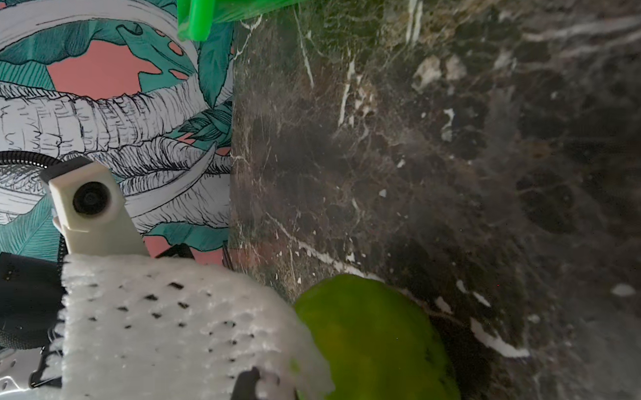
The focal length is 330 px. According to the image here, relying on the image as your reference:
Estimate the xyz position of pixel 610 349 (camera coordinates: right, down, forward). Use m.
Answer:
(0.074, 0.036, 0.103)

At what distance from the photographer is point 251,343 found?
104mm

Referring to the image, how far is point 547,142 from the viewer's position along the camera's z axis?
0.373 ft

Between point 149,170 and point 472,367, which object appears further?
point 149,170

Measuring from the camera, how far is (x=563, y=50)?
10.8cm

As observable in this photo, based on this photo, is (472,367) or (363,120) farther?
(363,120)

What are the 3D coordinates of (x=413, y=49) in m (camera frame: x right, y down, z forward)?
(0.041, -0.065, 0.162)

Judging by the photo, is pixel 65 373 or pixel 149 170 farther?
pixel 149 170

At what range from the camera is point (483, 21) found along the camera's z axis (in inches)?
5.12

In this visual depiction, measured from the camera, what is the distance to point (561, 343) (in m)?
0.113

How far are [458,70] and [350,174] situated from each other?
90mm

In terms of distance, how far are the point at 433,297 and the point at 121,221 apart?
17.9 cm

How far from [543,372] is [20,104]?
71.3 cm

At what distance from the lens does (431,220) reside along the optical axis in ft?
0.517

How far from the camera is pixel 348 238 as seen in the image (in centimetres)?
22.2

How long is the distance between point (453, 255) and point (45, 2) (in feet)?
2.177

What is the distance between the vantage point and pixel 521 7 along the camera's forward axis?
0.118 m
